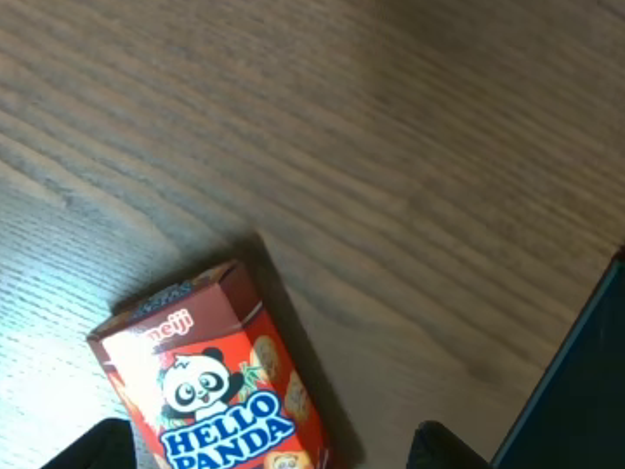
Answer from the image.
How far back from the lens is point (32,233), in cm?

about 25.9 cm

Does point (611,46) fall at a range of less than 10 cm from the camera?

no

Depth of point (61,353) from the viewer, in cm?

about 27.0 cm

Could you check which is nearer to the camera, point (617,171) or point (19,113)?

point (19,113)

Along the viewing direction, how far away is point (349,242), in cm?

about 28.2 cm

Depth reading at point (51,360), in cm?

about 27.0 cm

